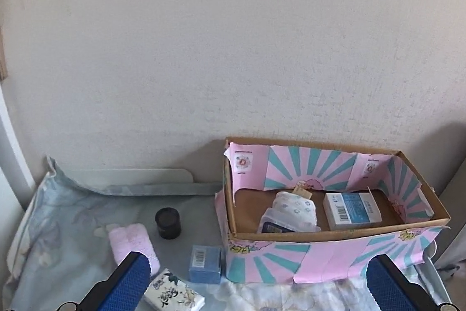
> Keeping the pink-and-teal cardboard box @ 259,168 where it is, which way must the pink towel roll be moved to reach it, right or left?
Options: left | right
right
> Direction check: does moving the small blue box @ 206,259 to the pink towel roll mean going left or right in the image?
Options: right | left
left
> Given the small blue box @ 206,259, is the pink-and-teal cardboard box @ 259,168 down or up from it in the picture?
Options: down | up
up
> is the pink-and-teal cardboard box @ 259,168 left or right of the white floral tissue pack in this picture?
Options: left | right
right
